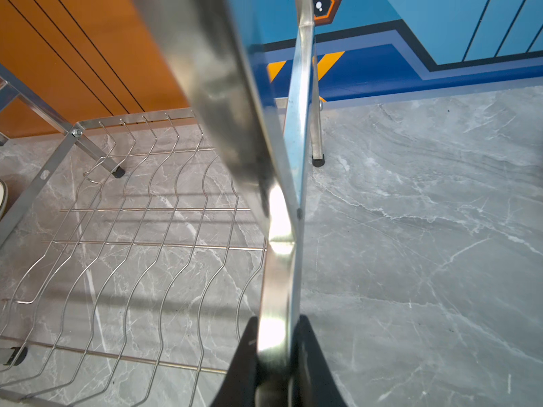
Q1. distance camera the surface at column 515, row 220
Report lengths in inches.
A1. Measured from the camera, the surface at column 515, row 220 is 8.1 in away.

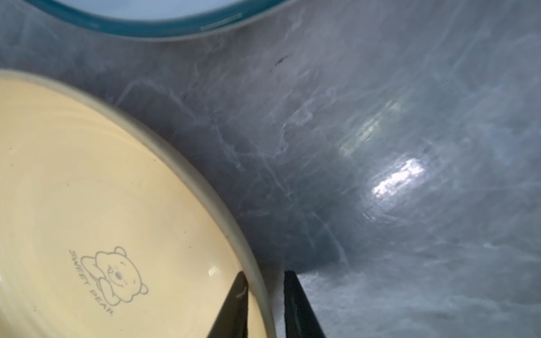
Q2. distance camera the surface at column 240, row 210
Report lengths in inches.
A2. Measured from the camera, the surface at column 240, row 210 is 3.9 in away.

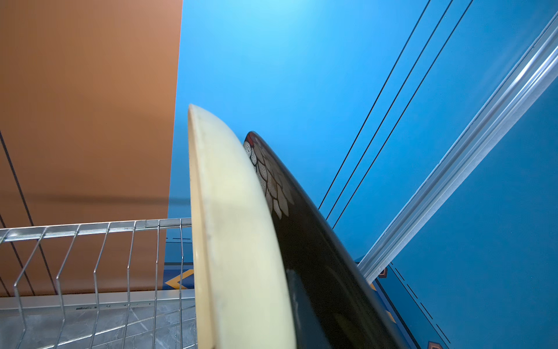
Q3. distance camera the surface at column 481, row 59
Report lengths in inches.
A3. Measured from the camera, the surface at column 481, row 59 is 13.9 in away.

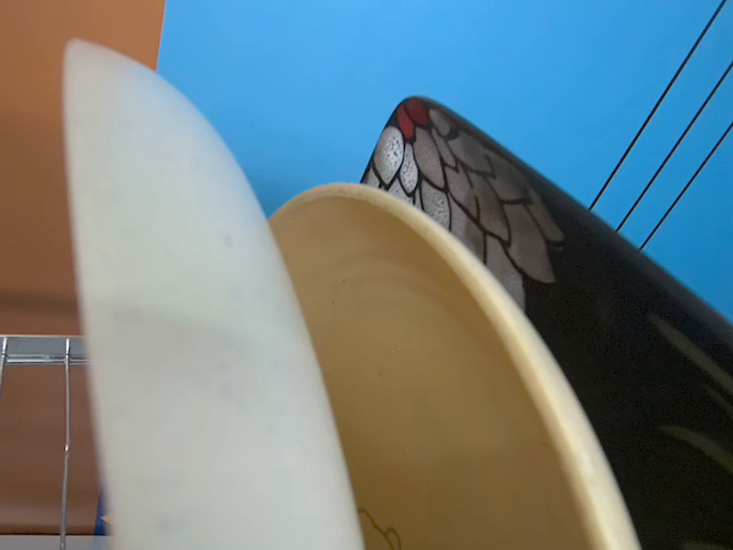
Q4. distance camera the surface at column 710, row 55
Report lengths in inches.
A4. Measured from the camera, the surface at column 710, row 55 is 14.1 in away.

